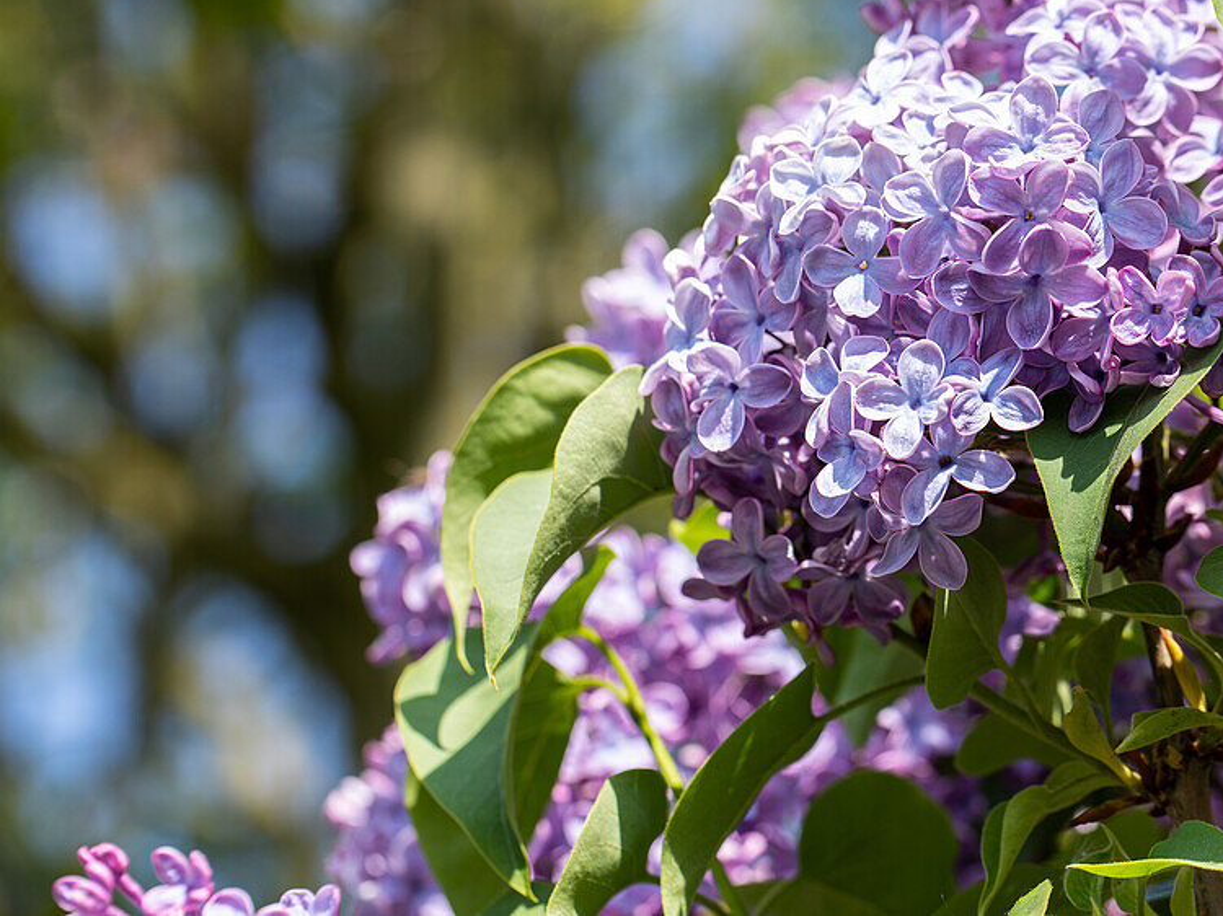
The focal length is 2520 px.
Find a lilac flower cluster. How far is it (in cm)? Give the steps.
Pixel: (605, 732)
Endpoints: (374, 742), (961, 721)
Span in the image = √((961 - 374)² + (742 - 721)²) = 587 px
Real span ≈ 11.5 cm
Depth = focal length · real span / span in the image = 2520 · 11.5 / 587 = 49.4 cm
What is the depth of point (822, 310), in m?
0.39
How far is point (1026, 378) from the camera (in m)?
0.38
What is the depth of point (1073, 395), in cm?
37.8
